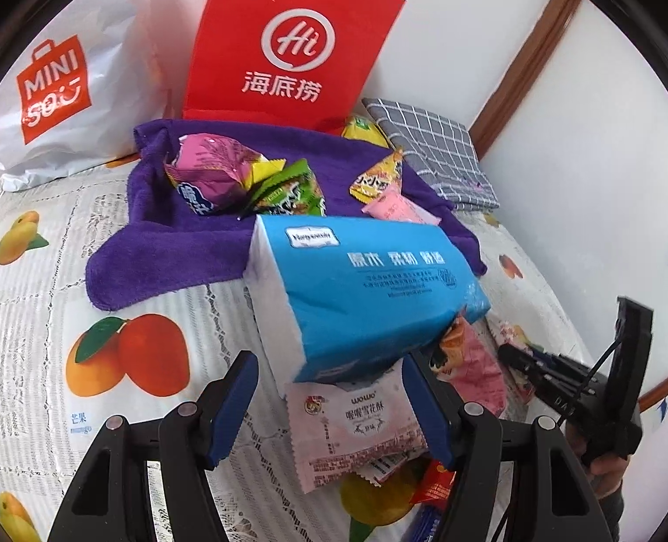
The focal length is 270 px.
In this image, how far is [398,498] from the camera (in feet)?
0.365

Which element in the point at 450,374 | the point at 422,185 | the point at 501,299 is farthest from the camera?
the point at 422,185

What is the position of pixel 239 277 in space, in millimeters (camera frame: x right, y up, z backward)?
(-65, -4, -177)

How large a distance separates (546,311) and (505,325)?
20.5 cm

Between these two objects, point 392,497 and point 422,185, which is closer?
point 392,497

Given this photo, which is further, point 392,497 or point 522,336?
point 522,336

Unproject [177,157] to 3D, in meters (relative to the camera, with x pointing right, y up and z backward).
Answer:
(-0.120, 0.090, -0.169)

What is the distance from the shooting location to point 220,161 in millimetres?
163

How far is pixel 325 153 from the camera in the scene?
34.4 cm

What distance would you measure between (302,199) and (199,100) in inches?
7.58

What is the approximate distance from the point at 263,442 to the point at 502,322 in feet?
0.829

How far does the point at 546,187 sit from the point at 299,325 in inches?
28.15

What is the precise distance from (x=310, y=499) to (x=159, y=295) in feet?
0.492

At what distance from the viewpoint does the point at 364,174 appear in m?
0.306

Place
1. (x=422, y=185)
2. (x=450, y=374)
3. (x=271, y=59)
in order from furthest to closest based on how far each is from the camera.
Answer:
(x=422, y=185), (x=271, y=59), (x=450, y=374)

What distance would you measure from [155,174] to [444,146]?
532 millimetres

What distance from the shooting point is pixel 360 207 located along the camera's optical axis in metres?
0.293

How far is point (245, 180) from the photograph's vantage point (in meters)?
0.206

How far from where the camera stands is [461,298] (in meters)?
0.160

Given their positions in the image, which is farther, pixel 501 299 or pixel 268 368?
pixel 501 299

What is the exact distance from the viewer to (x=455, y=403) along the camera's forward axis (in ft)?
0.243

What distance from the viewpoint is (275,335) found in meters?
0.130

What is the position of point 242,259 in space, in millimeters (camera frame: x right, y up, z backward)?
(-58, 8, -165)
